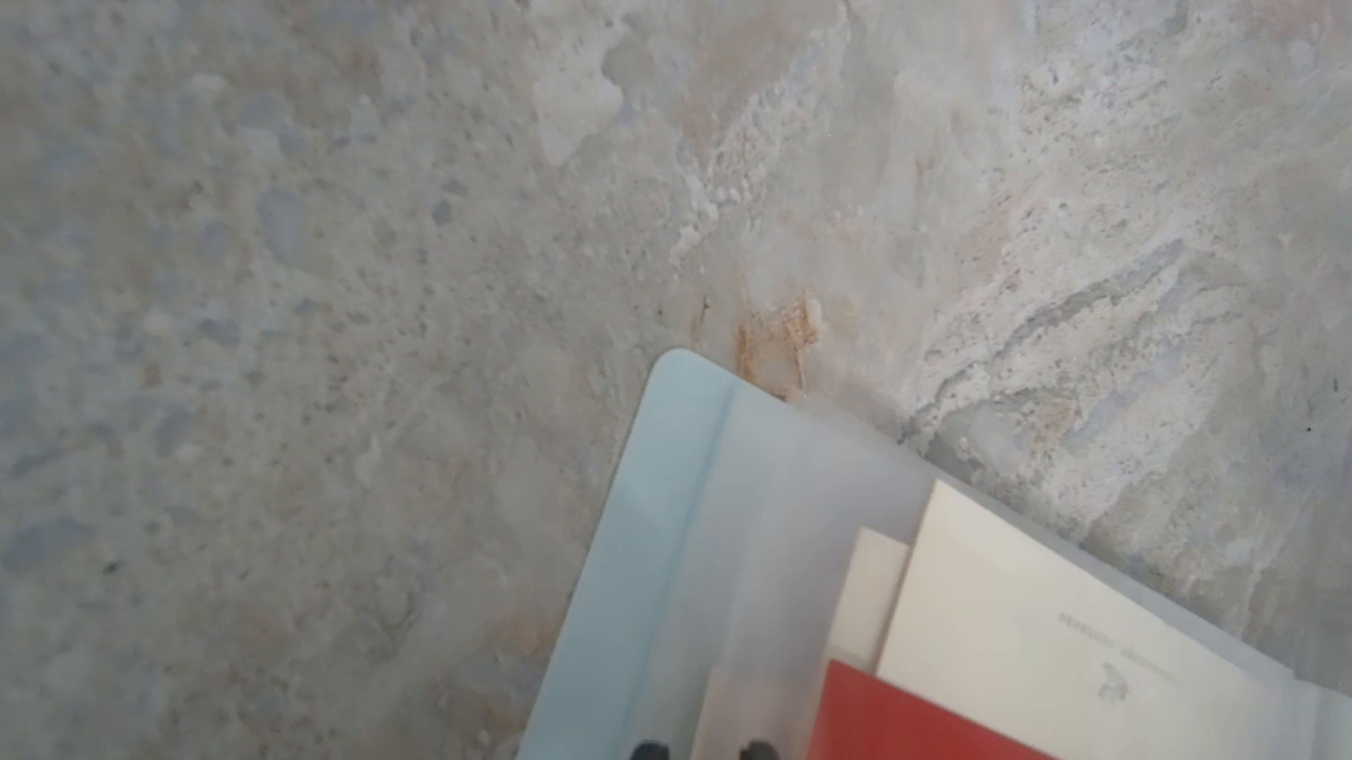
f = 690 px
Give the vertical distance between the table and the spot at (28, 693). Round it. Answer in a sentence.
Its height is 0 cm.

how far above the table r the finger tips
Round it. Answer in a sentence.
I'd estimate 2 cm.

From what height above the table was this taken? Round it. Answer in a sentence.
The camera is at 10 cm.

